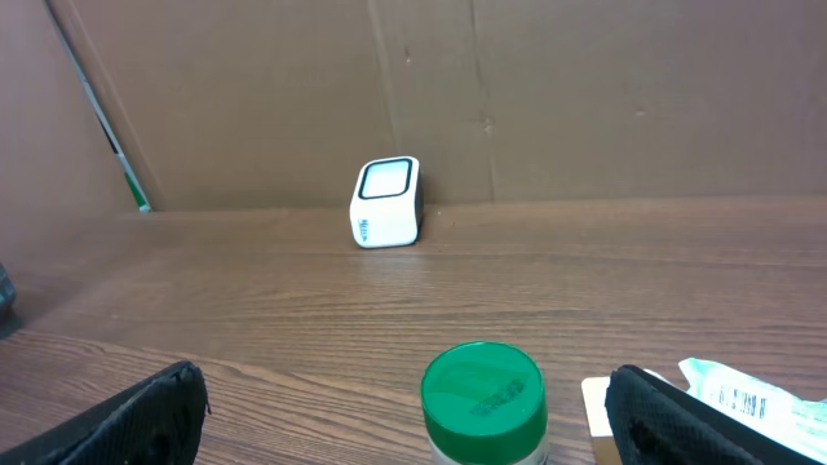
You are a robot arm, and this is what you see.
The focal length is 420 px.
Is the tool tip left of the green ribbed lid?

yes

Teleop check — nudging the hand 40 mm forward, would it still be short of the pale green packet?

yes

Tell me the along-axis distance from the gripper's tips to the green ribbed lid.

Roughly 92 mm ahead of the tips.

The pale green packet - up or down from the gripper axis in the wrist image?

Go down.

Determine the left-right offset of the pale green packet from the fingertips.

Maybe 187 mm right.

